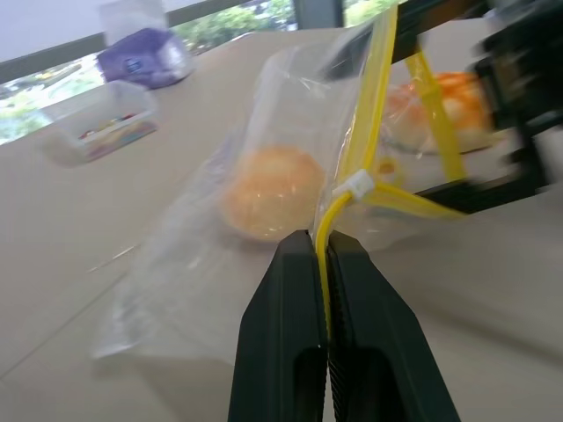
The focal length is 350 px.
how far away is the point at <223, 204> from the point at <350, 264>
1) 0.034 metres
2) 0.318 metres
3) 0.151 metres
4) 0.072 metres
3)
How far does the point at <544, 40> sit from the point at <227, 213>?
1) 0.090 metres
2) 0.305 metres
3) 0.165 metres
3)
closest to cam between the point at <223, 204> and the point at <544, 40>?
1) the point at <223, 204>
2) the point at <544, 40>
2)
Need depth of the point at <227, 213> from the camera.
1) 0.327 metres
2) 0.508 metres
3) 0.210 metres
3)
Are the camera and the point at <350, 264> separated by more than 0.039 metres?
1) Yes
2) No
1)
